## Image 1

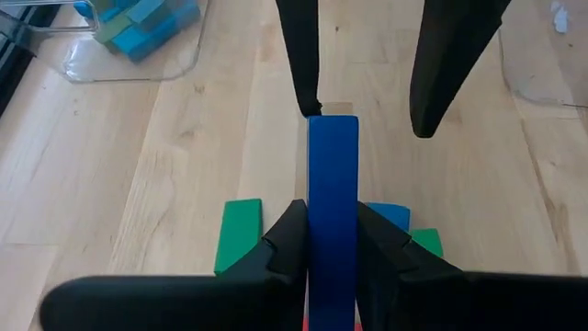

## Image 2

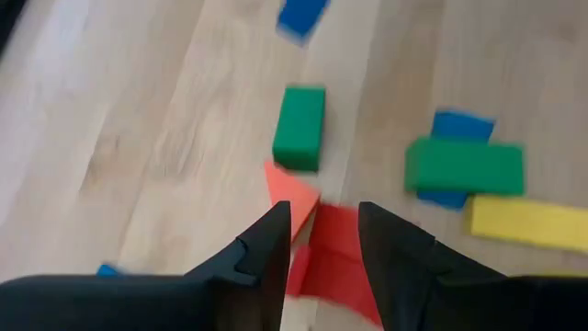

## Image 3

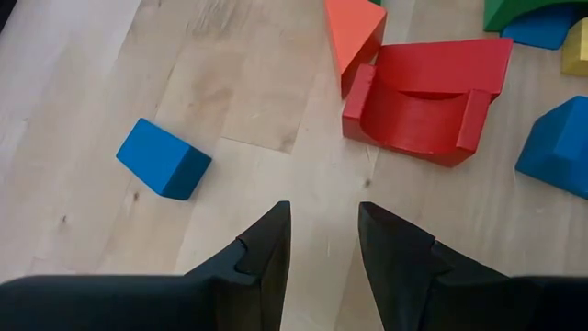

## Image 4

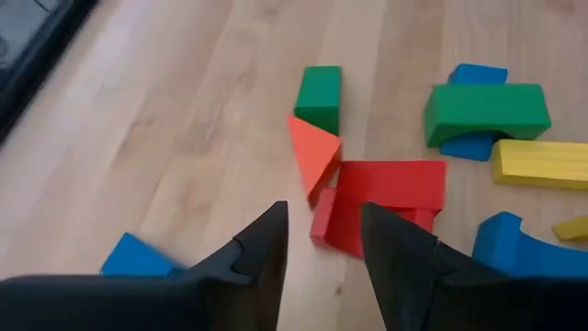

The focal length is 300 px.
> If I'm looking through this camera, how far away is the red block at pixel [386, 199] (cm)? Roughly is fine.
Roughly 17 centimeters.
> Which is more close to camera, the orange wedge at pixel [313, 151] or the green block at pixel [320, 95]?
The orange wedge.
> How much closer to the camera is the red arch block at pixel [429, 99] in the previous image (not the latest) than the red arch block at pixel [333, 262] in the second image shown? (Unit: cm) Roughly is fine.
3 centimeters.
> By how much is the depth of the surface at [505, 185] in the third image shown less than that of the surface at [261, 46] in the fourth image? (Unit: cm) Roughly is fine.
11 centimeters.
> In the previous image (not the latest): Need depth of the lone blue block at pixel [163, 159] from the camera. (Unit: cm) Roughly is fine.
Roughly 16 centimeters.
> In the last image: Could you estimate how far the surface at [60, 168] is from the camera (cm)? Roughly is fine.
Roughly 23 centimeters.
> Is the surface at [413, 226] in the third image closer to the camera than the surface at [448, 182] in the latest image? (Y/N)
Y.
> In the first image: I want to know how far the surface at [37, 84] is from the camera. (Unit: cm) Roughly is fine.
Roughly 31 centimeters.
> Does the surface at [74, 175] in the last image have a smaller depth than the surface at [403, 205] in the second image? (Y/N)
N.
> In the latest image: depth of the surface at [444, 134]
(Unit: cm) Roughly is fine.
Roughly 18 centimeters.
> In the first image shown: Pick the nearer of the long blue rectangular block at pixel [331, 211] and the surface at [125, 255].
The long blue rectangular block at pixel [331, 211].
